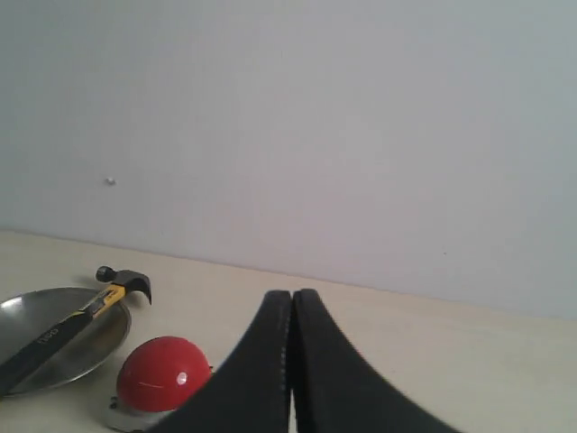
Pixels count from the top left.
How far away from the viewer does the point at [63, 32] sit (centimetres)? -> Roughly 65.4 centimetres from the viewpoint.
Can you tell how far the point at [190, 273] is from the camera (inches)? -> That's 28.2 inches.
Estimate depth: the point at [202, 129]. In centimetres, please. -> Looks like 66.4 centimetres.
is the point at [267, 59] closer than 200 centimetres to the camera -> Yep.
